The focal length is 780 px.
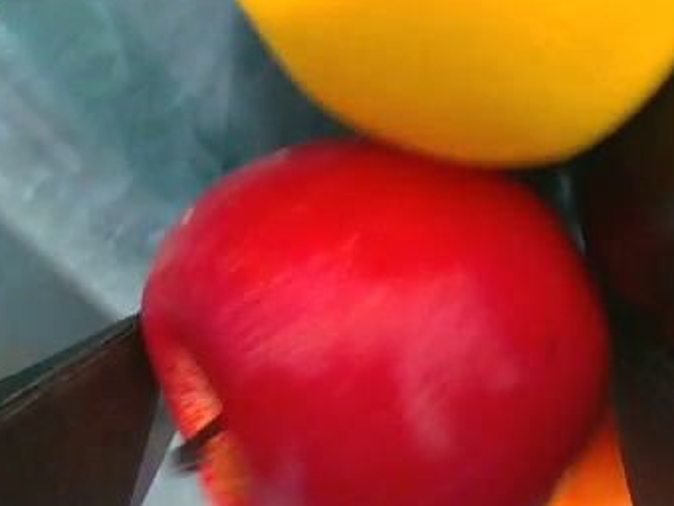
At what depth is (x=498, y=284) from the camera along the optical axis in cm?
10.8

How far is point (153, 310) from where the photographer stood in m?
0.12

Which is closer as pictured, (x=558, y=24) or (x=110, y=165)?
(x=558, y=24)

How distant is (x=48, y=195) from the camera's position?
174mm

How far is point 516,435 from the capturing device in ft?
0.35

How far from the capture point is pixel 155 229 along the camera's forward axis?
18.0 cm

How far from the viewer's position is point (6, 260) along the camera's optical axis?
152 millimetres

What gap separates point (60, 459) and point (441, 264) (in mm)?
59

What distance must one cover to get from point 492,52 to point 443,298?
0.112 ft

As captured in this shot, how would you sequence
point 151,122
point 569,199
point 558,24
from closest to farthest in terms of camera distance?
point 558,24
point 569,199
point 151,122

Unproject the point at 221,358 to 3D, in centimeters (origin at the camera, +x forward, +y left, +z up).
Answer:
(11.2, 1.6, -1.5)

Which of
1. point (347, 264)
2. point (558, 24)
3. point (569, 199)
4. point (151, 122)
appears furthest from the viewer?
point (151, 122)

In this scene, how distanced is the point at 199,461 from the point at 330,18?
0.226ft

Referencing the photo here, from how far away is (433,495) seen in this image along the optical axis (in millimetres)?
106

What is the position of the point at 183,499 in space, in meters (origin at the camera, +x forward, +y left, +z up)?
(0.240, 0.046, -0.074)

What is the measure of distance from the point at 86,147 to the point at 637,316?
116 mm

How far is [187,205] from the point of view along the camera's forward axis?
0.580 feet

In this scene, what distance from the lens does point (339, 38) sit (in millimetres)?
93

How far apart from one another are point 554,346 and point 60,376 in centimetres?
7.1

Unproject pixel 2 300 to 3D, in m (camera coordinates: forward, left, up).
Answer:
(0.147, 0.060, -0.009)

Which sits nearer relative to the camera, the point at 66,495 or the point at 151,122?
the point at 66,495

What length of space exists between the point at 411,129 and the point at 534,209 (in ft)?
0.09

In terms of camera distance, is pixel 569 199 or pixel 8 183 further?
pixel 8 183
